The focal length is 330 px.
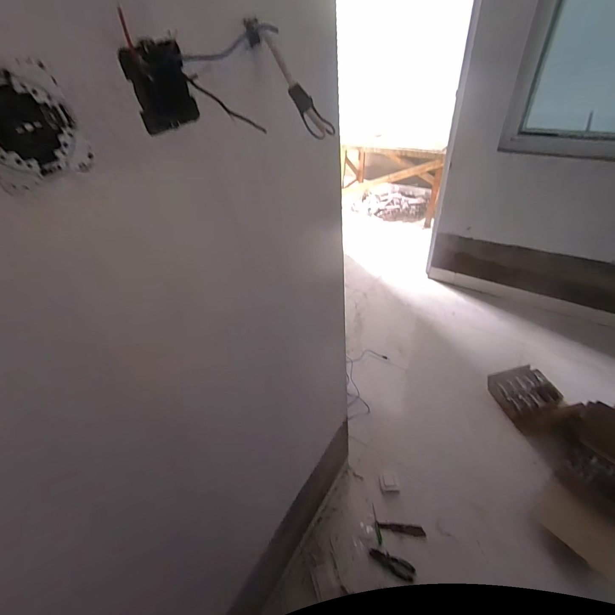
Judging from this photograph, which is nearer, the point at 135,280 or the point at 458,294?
the point at 135,280

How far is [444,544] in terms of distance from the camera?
4.115 feet

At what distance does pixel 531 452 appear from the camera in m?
1.43

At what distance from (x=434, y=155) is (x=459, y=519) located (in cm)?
224.3

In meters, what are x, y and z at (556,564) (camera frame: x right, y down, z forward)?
(0.867, 0.896, 1.141)

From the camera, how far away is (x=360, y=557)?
1.23 meters

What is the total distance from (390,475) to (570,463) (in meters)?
0.74

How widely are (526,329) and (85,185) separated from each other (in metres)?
2.05

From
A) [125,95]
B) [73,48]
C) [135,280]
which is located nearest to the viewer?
[73,48]

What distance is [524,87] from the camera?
4.680ft

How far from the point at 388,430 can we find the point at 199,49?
1.58m

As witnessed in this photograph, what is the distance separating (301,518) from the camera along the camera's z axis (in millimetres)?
1269

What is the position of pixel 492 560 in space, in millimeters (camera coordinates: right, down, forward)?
(689, 941, 1216)

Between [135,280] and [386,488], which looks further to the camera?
[386,488]

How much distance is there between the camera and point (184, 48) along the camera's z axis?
305 mm

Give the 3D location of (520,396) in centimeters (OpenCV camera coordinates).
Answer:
(101.6, 42.6, 155.8)

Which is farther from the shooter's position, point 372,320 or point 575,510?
point 372,320

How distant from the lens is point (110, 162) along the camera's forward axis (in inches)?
11.25

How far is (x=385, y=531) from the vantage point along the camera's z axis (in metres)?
1.30

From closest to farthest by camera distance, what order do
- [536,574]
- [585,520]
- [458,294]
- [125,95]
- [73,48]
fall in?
[73,48] < [125,95] < [536,574] < [585,520] < [458,294]

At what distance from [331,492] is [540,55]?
2025 mm

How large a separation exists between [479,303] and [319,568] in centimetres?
163.4

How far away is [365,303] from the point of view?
2165mm
